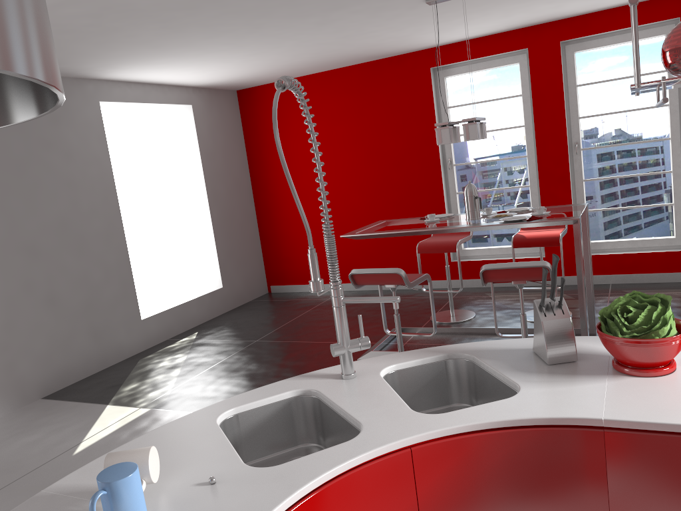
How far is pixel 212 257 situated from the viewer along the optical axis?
6901mm

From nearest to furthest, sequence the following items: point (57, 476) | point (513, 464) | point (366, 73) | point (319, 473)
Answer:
point (319, 473), point (513, 464), point (57, 476), point (366, 73)

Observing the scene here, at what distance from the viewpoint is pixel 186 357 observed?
17.6 ft

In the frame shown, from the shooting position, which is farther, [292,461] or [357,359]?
[357,359]

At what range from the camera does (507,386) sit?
1.69 metres

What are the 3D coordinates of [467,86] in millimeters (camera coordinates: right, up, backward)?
(1342, 1793, -6248)

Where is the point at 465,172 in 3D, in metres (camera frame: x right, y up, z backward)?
(1.36, 0.90, -6.44)

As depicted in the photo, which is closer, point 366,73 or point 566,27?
point 566,27

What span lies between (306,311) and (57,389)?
2.58 m

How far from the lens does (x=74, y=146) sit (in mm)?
5193

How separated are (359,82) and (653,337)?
5.57 meters

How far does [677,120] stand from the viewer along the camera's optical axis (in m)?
5.47

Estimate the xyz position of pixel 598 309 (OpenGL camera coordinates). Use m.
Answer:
(2.24, -0.47, -5.11)

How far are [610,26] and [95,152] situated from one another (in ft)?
16.0

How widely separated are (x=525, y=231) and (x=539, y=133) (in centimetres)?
134

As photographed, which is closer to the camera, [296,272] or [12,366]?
[12,366]

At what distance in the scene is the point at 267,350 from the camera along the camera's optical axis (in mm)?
5248

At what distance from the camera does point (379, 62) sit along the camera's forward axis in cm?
649

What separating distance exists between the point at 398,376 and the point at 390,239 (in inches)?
196

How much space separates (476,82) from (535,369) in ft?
16.5

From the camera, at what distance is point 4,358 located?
14.9 ft

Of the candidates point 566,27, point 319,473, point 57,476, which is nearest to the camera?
point 319,473

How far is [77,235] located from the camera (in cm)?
517
